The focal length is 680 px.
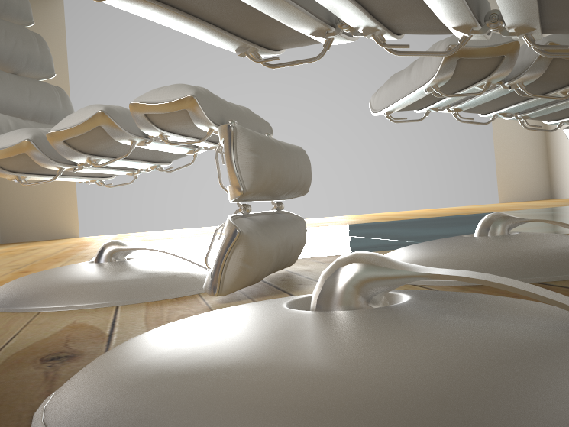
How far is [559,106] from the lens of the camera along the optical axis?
4.57 ft

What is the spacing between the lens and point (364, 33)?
2.44 feet

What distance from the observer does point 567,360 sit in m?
0.46

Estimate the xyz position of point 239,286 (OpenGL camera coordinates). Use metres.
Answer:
(-0.08, -0.12, -1.16)

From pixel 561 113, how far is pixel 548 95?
303 mm

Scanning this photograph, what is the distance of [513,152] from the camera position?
7.70m

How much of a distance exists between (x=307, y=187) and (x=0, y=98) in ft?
2.33

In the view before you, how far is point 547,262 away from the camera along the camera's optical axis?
1162 mm

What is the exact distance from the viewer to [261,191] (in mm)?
1197

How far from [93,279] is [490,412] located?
1008mm

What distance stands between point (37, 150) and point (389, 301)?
82 centimetres

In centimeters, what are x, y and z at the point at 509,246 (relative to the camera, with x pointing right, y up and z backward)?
(41, -6, -124)

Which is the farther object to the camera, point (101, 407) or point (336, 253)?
point (336, 253)

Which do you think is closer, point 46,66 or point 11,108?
point 11,108

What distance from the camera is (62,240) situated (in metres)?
5.86

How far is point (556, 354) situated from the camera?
1.53 feet

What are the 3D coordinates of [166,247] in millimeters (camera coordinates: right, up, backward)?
(-573, -163, -3287)

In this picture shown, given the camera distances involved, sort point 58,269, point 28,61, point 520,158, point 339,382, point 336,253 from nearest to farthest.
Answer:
point 339,382, point 58,269, point 28,61, point 336,253, point 520,158

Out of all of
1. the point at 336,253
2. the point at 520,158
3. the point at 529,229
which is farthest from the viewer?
the point at 520,158

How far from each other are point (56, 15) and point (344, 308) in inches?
268

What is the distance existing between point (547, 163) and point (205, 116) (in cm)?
734

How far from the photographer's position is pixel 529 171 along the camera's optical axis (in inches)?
305
